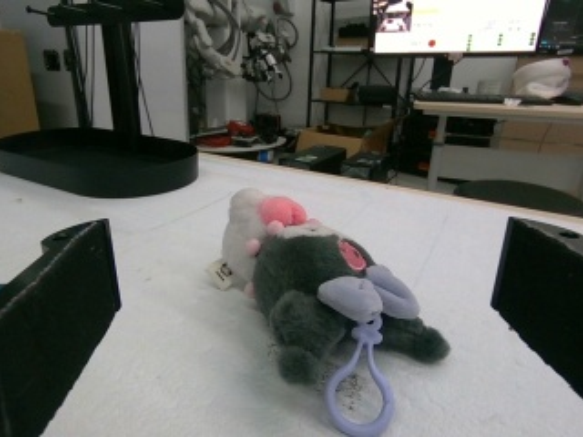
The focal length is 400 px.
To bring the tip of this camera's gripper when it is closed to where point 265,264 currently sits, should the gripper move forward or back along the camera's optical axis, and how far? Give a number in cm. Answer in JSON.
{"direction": "forward", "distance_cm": 7.9}

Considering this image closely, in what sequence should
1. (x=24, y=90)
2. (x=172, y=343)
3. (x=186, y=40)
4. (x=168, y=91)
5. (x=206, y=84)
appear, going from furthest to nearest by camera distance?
(x=206, y=84) → (x=186, y=40) → (x=168, y=91) → (x=24, y=90) → (x=172, y=343)

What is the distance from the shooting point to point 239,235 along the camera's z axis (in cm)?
22.5

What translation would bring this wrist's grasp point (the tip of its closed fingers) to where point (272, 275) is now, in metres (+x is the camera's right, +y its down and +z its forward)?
(-0.010, 0.020, 0.072)

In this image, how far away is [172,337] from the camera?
199 millimetres

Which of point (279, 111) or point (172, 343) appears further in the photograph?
point (279, 111)

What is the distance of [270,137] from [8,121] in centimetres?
186.6

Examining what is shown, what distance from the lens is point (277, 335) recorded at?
16.0 cm

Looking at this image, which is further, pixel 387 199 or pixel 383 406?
pixel 387 199

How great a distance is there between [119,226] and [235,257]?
14.9 cm

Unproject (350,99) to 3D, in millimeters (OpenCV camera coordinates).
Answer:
(440, -901, 3027)

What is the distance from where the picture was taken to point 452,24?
5.005 feet

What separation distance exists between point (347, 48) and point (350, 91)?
0.312 metres

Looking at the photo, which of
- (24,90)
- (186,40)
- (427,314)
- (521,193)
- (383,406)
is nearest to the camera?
(383,406)

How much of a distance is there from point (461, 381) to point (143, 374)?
0.472 ft

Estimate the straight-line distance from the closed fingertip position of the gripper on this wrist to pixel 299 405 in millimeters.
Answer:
89

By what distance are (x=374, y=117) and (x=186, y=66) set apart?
1.474 metres

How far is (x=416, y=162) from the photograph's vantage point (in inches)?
111.54

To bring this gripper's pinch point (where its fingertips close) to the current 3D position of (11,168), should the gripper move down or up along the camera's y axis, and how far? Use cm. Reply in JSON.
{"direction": "up", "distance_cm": 6.5}

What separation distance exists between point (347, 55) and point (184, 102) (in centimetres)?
138.8

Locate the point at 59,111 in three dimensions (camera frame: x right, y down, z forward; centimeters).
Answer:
(-123.8, -56.8, 201.3)

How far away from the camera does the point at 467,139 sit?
8.269ft

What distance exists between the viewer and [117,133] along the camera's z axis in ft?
1.806

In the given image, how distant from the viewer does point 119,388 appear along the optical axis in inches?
6.56

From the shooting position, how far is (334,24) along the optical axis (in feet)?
10.092

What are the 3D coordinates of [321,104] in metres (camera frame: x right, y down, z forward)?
(0.248, -0.963, 3.376)

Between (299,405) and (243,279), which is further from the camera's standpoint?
(243,279)
